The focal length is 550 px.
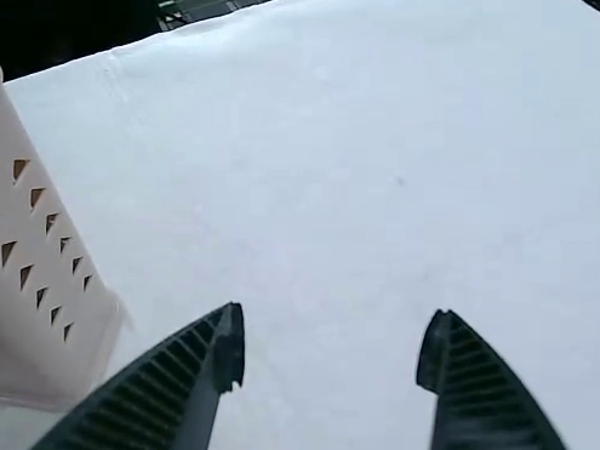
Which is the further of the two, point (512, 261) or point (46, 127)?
point (46, 127)

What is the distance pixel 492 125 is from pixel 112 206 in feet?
0.885

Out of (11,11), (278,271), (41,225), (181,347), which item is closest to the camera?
(181,347)

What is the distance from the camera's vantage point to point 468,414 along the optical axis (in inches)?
3.67

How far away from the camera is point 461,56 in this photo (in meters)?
0.447

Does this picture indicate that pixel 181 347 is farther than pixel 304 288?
No

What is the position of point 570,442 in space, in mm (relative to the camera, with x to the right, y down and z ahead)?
(129, 104, 264)

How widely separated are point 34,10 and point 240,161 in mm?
406

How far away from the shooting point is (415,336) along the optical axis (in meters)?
0.297

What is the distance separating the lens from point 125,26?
723mm

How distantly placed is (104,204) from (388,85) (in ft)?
0.748

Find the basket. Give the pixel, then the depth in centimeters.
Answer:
[4,232], 18.7 centimeters

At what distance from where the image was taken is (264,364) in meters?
0.287

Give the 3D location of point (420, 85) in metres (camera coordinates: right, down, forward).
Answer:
(0.091, -0.106, 0.426)

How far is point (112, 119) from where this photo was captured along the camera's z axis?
407 mm

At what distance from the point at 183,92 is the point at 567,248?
0.290 meters

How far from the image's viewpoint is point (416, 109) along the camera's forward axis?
409mm

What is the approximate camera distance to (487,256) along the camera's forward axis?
32.9 centimetres
